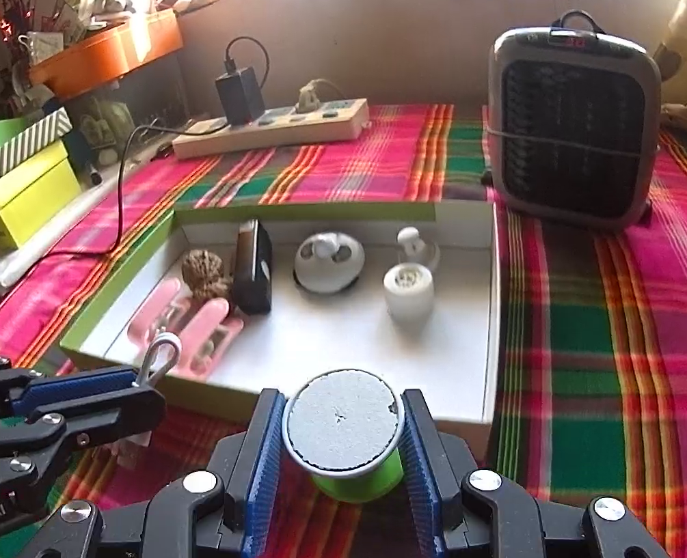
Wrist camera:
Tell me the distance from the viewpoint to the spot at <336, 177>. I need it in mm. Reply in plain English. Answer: Relative to the camera, the spot at <336, 177> sits at a depth of 375 mm.
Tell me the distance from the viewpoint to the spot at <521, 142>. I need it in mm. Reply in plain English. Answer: Relative to the camera, the spot at <521, 142> sits at a depth of 246 mm.
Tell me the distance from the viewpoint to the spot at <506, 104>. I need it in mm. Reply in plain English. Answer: Relative to the camera, the spot at <506, 104> sits at a depth of 239 mm.
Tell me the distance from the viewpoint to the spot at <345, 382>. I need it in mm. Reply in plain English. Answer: Relative to the camera, the spot at <345, 382> sits at a depth of 115 mm.
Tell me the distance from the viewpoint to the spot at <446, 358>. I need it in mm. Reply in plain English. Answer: Relative to the camera, the spot at <446, 358> sits at a depth of 202 mm.
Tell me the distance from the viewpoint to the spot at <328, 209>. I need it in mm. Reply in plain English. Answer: Relative to the camera, the spot at <328, 209> sits at a depth of 275 mm.
